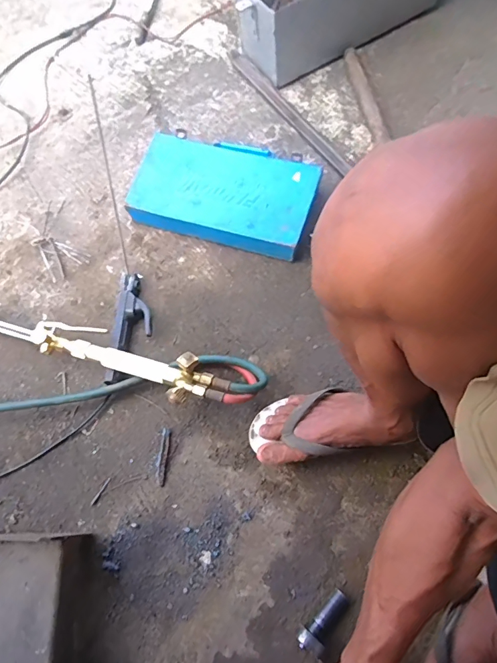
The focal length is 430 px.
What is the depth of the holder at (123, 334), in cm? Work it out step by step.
Edge pixels: (136, 273), (117, 382)
Real size ≈ 17.9 cm
Size in the image = √((136 - 117)² + (382 - 273)²) = 111 px
Depth = focal length · real size / size in the image = 430 · 17.9 / 111 = 69.3 cm
